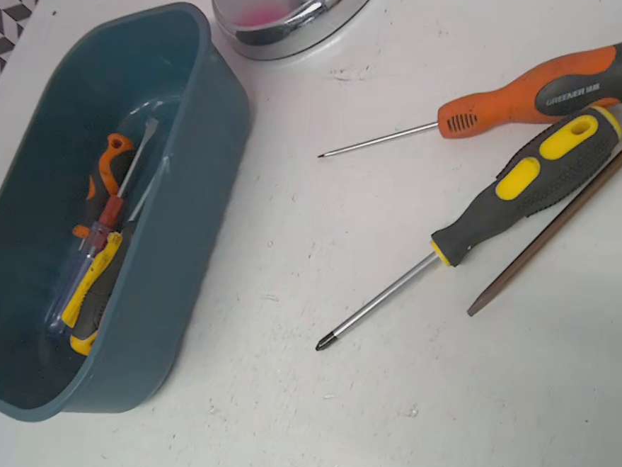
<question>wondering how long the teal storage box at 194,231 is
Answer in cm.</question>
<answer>about 23.5 cm</answer>
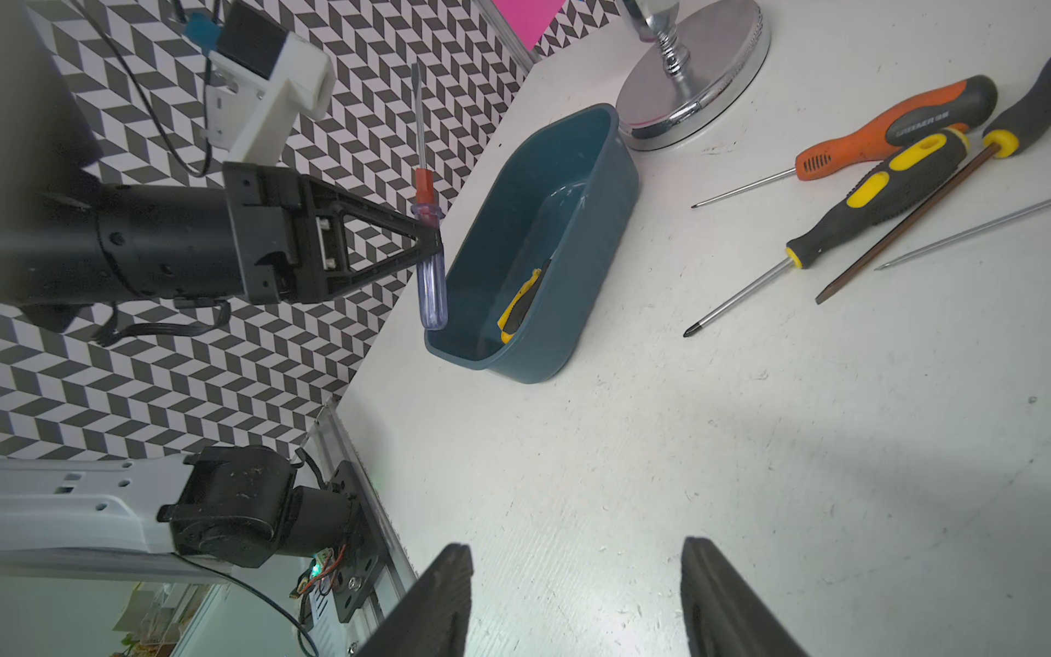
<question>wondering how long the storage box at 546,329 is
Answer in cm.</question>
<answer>about 22.9 cm</answer>
